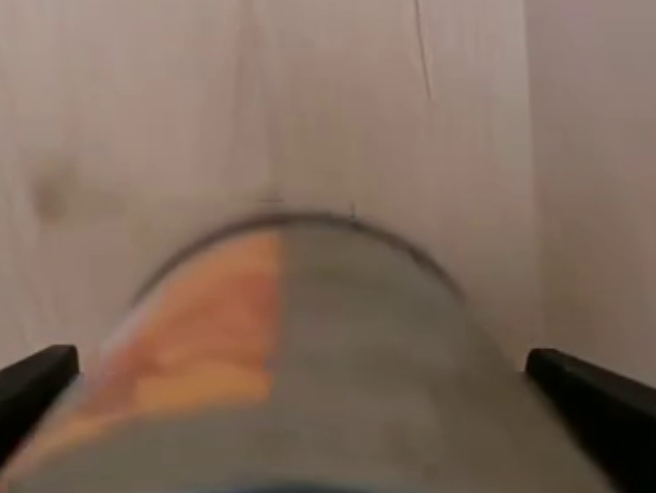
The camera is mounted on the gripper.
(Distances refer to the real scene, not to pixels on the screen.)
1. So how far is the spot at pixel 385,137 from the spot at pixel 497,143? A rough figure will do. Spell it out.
Twenty millimetres.
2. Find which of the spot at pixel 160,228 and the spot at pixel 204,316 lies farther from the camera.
The spot at pixel 160,228.
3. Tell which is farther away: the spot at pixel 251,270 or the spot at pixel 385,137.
The spot at pixel 385,137.
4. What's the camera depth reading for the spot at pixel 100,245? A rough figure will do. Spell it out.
One hundred twenty-one millimetres.
